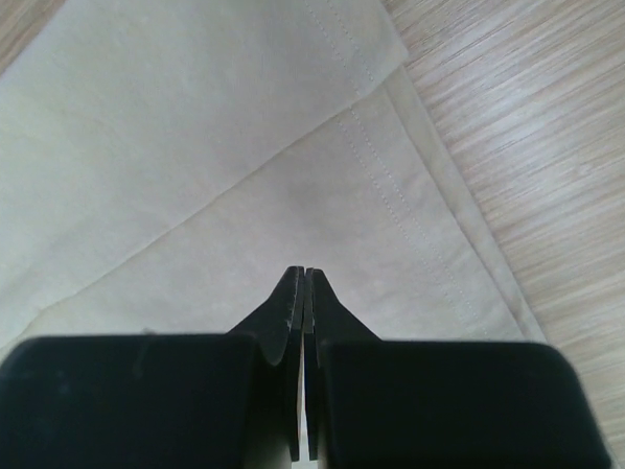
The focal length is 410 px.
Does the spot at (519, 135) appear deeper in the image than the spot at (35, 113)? no
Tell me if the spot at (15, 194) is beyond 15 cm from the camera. yes
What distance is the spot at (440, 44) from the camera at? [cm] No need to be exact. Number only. 15
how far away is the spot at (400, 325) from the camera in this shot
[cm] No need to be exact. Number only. 20
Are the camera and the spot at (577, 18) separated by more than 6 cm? yes
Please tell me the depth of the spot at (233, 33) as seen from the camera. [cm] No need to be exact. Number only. 15
